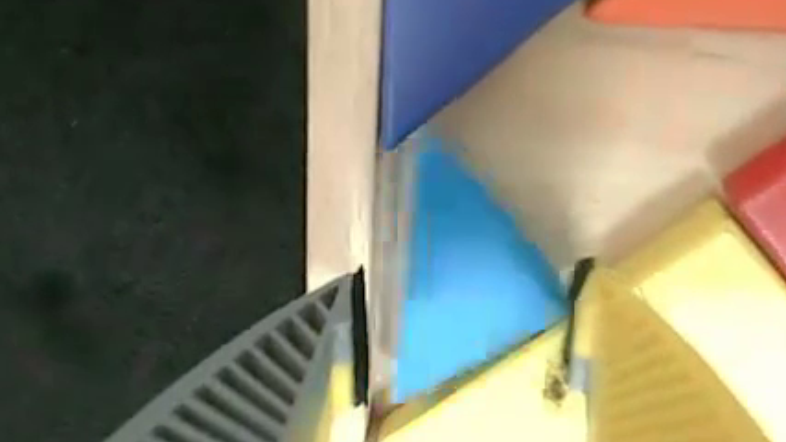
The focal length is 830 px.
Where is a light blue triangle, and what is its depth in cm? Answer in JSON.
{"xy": [483, 291], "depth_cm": 13.1}
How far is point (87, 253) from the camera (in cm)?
13.9
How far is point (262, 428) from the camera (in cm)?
9.4
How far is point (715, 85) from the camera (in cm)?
11.8
